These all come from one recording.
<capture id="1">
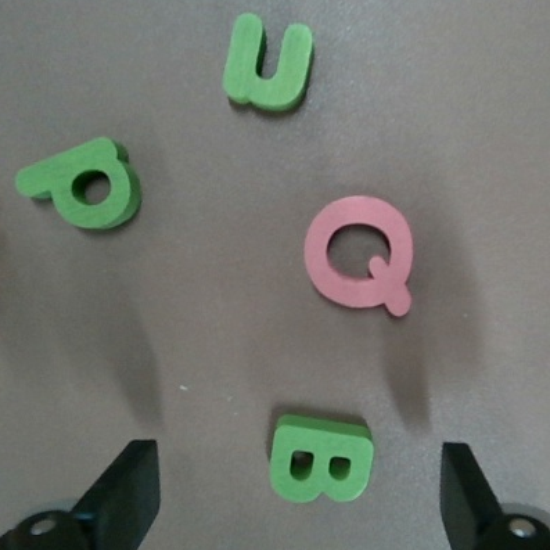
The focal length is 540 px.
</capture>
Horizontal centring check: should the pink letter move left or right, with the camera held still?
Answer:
left
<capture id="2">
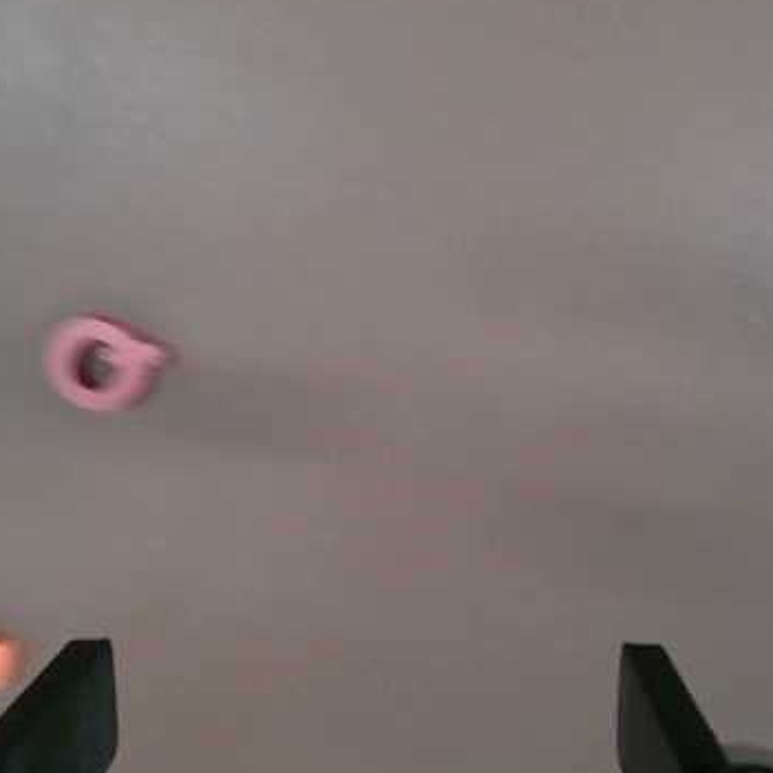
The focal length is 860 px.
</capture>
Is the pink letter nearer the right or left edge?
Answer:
left
